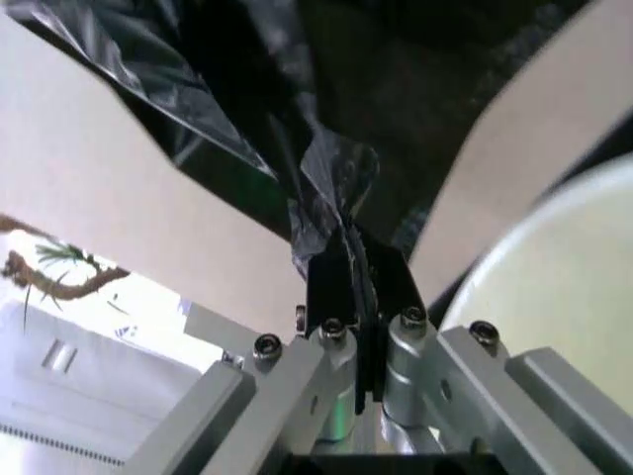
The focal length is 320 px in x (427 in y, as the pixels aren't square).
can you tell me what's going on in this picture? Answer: a metal gripper is pinching some shiny black plastic next to pale beige surfaces, with a pale round-edged object on the right and a bit of a plant on the left.
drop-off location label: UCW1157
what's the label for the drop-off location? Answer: the drop-off location label is UCW1157.
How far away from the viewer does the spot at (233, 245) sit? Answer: 23.8in
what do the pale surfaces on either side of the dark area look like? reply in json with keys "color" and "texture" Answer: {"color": "beige", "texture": "smooth"}
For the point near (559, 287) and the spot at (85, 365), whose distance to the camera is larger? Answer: The spot at (85, 365)
